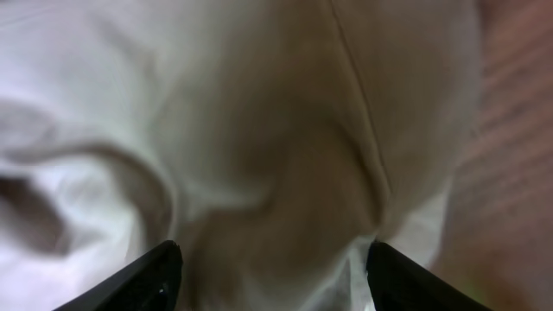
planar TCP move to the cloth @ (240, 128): left 1.2 centimetres, up 3.8 centimetres
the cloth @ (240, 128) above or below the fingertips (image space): above
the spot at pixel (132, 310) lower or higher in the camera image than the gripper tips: lower
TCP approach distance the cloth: 2.4 centimetres
